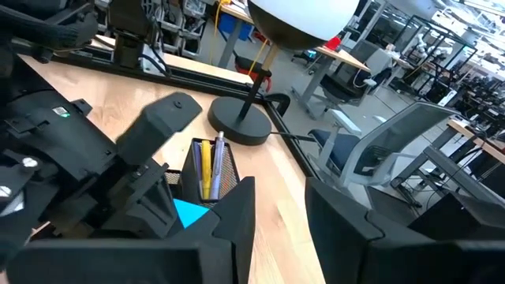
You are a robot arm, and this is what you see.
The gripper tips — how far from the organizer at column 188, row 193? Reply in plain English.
Something like 22.7cm.

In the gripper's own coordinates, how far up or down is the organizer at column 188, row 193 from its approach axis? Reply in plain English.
Move the gripper 11.3cm down.

